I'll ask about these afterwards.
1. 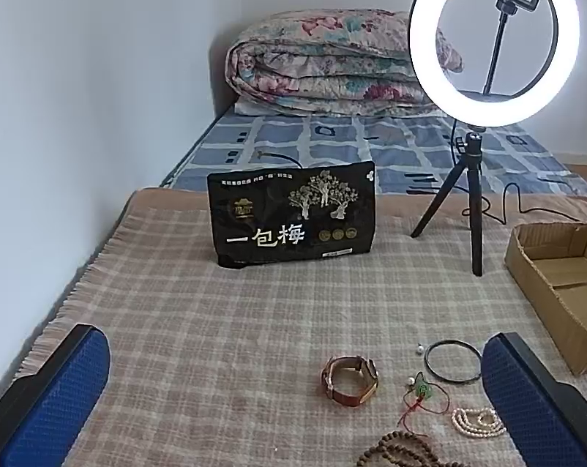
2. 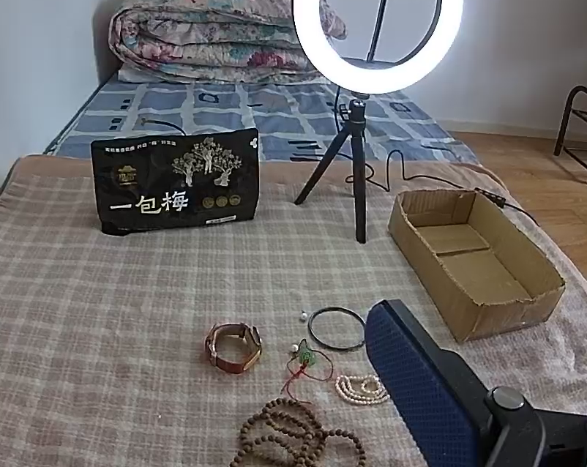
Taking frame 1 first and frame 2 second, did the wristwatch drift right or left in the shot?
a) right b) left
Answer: b
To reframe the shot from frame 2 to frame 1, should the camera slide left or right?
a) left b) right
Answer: a
